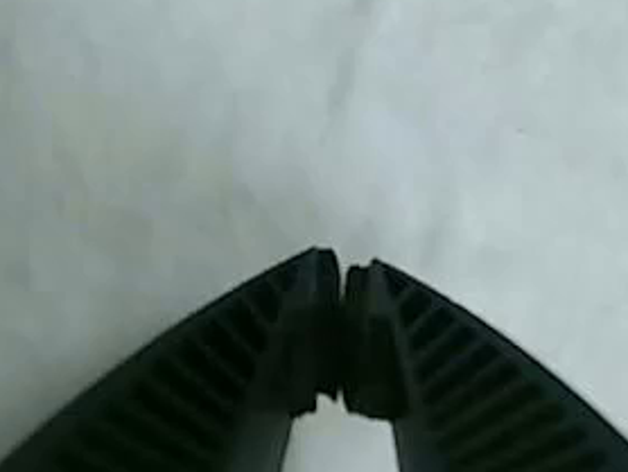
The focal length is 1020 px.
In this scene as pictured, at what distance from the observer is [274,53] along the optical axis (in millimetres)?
146

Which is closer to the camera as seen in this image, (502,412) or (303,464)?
(502,412)

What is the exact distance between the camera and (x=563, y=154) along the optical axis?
0.144 m

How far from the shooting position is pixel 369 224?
0.144m

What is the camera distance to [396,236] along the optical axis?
144mm

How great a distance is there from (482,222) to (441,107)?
0.018 meters

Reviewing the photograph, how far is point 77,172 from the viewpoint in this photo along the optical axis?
14.6 centimetres

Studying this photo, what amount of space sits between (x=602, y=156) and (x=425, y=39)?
31 millimetres

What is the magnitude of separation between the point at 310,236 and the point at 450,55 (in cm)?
3.3

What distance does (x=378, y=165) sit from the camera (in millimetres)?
144

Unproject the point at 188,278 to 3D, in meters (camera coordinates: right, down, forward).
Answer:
(-0.017, 0.006, 0.145)

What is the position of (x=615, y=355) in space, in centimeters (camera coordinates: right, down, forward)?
(4.2, 1.7, 14.2)

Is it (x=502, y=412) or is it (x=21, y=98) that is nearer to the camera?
(x=502, y=412)

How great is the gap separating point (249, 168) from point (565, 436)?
6.4 cm

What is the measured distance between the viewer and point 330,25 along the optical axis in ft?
0.479

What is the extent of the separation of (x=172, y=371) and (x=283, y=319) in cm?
1.5

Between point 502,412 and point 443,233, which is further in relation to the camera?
point 443,233

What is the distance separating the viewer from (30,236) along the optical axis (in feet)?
0.480

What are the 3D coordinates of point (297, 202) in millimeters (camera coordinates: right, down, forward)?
(-2, -5, 145)

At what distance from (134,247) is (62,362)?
0.018 meters

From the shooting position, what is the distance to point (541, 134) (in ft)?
0.473
